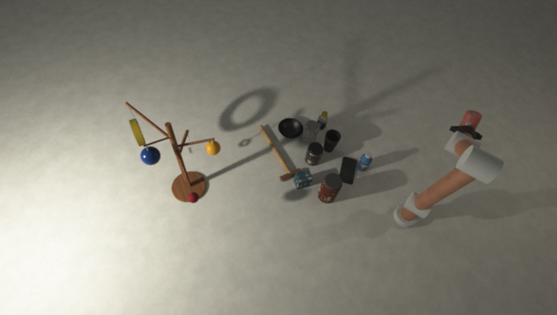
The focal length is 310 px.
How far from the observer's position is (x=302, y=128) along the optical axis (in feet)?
5.38

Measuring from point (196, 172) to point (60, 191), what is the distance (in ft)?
1.95

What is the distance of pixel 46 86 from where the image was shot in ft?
5.54

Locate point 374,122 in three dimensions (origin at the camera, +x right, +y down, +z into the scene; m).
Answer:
(0.540, -0.198, 1.753)

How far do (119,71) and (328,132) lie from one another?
124.9 cm

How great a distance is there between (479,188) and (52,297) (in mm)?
1944

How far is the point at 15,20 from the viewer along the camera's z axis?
1958mm

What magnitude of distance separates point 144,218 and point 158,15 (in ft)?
4.81

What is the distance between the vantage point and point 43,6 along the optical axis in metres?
2.05

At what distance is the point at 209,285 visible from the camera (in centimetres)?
122.4

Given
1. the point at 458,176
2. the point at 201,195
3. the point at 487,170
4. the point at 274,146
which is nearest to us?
the point at 487,170

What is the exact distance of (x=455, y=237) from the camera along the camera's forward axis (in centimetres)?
141.9

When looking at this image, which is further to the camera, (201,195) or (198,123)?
(198,123)

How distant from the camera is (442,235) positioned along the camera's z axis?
4.655 ft

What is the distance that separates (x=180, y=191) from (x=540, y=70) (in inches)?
97.74

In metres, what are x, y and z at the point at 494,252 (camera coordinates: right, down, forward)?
(0.970, 0.430, 1.396)

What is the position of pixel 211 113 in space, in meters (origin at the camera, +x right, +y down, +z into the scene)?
(-0.366, -0.241, 1.689)

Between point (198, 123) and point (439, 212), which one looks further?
point (198, 123)

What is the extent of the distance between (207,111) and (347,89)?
0.84 metres

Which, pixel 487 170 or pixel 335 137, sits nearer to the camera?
pixel 487 170

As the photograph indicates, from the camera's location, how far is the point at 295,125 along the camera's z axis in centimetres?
167.4

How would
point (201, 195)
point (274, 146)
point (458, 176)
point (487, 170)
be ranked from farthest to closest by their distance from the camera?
point (274, 146) → point (201, 195) → point (458, 176) → point (487, 170)

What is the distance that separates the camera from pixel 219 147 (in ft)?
3.90
